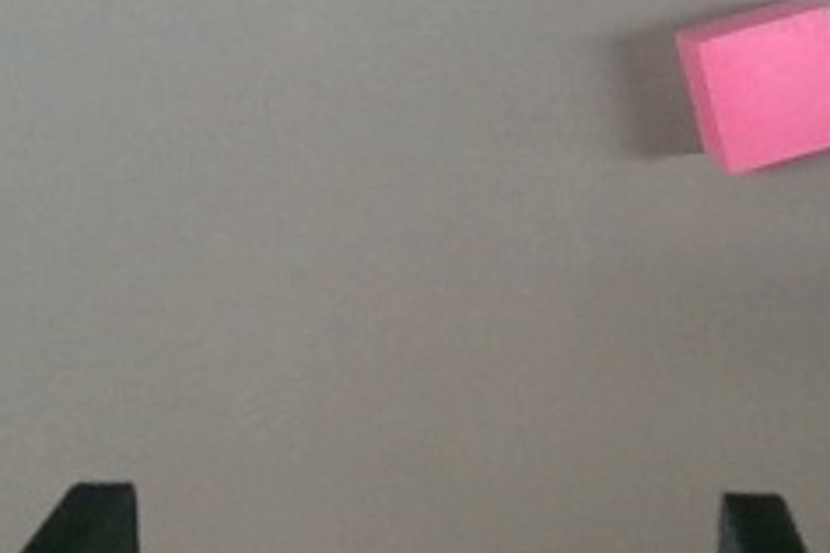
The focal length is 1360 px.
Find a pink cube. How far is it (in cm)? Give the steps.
Location: (768, 85)
Opposite edges: (752, 13), (788, 159)
Size in the image = √((788 - 752)² + (159 - 13)²) = 150 px
True size ≈ 6.5 cm
Distance = focal length · true size / size in the image = 1360 · 6.5 / 150 = 58.9 cm
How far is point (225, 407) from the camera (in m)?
0.649
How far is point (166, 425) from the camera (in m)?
0.649
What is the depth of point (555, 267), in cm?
64.5
